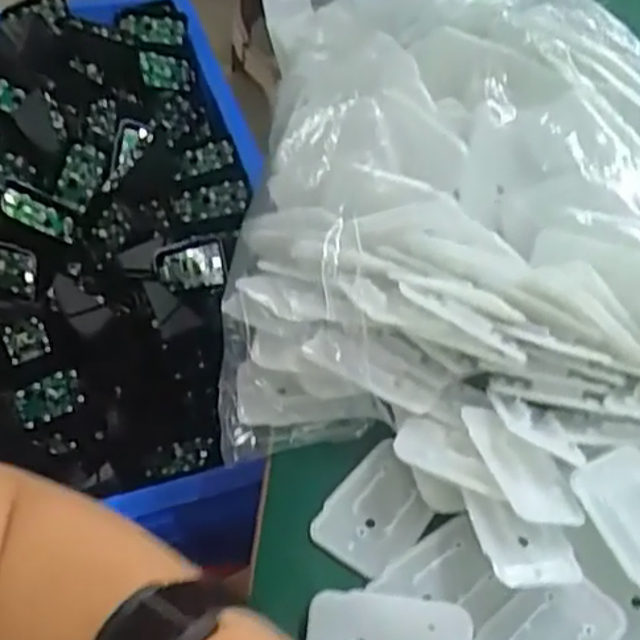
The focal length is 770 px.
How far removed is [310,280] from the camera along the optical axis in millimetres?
408

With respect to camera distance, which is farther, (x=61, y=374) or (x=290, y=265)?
(x=61, y=374)

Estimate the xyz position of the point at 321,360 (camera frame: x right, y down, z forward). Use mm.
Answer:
(1, 20, 365)

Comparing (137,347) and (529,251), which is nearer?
(529,251)

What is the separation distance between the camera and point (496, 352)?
1.180ft

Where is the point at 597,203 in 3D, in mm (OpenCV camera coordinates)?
(135, -56, 372)

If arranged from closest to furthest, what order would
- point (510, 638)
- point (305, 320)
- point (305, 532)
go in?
point (510, 638)
point (305, 532)
point (305, 320)

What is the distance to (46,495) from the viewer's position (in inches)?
11.84

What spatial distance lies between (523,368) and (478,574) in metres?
0.104

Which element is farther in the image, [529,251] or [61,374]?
[61,374]

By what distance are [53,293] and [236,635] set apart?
451 millimetres

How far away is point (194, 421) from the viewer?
615 mm

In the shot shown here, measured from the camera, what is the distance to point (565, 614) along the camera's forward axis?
31.3 centimetres

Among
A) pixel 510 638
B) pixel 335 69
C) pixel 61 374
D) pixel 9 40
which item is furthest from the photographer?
pixel 9 40

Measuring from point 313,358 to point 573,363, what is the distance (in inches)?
5.07

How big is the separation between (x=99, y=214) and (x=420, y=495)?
16.36 inches

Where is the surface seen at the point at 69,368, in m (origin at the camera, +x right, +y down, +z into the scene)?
(-0.196, 0.039, 0.614)

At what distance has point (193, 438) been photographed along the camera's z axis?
0.600m

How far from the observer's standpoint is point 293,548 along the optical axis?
0.350 meters

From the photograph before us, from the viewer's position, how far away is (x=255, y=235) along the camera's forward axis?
432mm

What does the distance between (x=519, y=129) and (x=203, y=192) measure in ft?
1.113

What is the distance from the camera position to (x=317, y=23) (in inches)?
19.74

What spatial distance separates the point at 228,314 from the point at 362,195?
0.094m
